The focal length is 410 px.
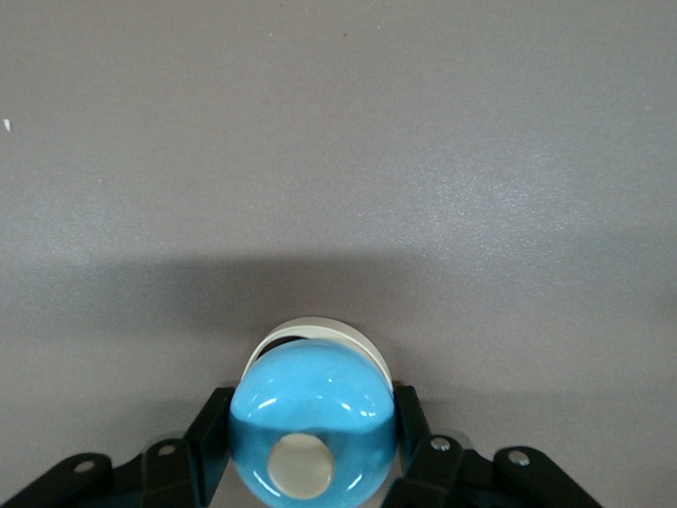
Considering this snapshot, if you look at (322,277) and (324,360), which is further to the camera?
(322,277)

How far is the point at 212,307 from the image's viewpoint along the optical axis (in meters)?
0.16

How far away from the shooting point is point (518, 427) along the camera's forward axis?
0.15 m

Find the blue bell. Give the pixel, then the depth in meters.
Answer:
(313, 439), 0.115 meters

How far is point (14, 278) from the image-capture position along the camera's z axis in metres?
0.16

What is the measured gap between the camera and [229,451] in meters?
0.14

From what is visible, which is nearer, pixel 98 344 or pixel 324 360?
pixel 324 360

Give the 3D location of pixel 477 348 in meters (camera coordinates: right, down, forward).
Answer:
(0.051, 0.035, 0.153)

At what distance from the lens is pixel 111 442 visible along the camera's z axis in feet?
0.53

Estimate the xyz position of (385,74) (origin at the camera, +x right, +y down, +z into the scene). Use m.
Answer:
(0.017, -0.069, 0.154)

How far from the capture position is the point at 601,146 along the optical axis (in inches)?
5.88

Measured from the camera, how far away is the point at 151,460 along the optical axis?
0.352 feet

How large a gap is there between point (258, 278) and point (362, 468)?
76 millimetres

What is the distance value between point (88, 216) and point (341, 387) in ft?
0.40

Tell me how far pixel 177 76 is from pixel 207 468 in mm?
141

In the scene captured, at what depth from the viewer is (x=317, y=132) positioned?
0.16 meters

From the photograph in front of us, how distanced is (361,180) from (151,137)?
0.08 m

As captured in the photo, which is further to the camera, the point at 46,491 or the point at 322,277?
the point at 322,277
